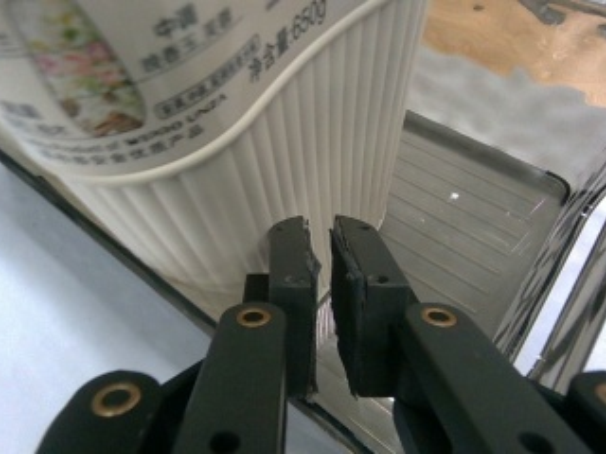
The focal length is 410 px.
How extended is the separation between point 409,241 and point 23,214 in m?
0.19

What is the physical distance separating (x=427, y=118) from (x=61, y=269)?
19.3 centimetres

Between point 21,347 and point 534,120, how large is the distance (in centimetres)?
23.9

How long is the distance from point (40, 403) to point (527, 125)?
233mm

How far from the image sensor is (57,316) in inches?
6.90

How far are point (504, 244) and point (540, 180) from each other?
1.51 inches

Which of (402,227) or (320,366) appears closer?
(320,366)

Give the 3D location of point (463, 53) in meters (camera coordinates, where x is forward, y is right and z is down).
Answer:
(0.175, 0.067, -0.073)

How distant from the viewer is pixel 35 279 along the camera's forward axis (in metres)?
0.18

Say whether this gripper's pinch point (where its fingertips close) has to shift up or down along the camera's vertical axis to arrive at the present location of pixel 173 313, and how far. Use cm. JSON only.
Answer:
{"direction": "down", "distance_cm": 3.0}

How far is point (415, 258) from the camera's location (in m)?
0.18

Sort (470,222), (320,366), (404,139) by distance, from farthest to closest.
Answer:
(404,139), (470,222), (320,366)

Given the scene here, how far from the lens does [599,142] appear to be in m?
0.17

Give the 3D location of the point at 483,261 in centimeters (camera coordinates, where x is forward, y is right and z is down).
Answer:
(17.7, 7.6, 1.5)

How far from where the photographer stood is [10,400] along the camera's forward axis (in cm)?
16.0

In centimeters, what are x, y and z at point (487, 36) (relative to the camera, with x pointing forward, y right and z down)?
(16.3, 7.2, -7.4)

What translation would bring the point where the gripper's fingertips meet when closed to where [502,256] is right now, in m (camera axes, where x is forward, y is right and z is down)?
(0.065, 0.081, 0.006)

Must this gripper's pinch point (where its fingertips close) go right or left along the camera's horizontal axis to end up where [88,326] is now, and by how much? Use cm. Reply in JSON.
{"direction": "left", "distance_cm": 9.6}

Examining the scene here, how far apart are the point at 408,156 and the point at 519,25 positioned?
7.0cm

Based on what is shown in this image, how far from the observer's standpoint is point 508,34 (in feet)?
0.52

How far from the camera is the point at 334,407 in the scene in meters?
0.15

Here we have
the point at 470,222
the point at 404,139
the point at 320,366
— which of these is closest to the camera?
the point at 320,366

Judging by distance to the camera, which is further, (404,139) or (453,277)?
(404,139)

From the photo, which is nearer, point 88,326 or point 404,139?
point 88,326

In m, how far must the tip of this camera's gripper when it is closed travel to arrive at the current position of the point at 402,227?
0.08

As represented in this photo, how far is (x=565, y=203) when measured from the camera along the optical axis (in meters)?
0.19

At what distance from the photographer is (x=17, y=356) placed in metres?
0.17
